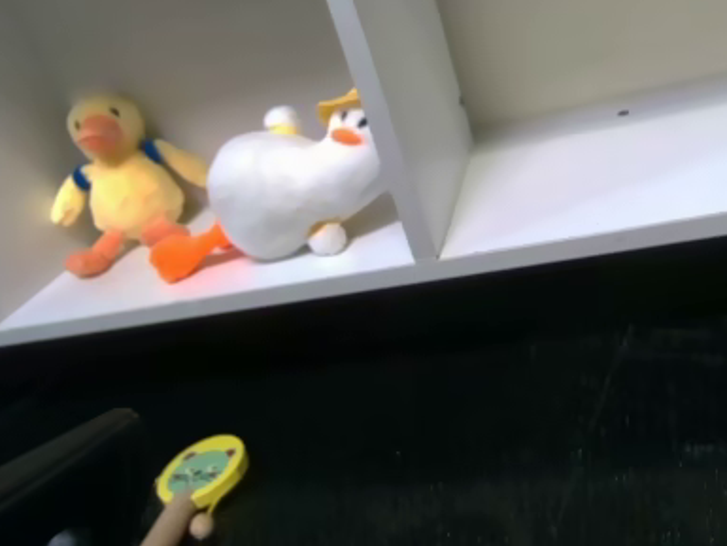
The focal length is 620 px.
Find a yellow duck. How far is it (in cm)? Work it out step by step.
Position in the image: (127, 178)
Edge pixels: (66, 180), (181, 200)
Size in pixels = sqrt((181 - 66)^2 + (200 - 180)^2) = 117 px
True size ≈ 8.6 cm
Distance from the camera = focal length * true size / size in pixels = 620 * 8.6 / 117 = 45.6 cm
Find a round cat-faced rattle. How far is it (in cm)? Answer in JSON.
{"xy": [202, 475], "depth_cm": 33.6}
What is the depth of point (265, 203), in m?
0.345
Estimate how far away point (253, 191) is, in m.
0.345
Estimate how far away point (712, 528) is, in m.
0.247
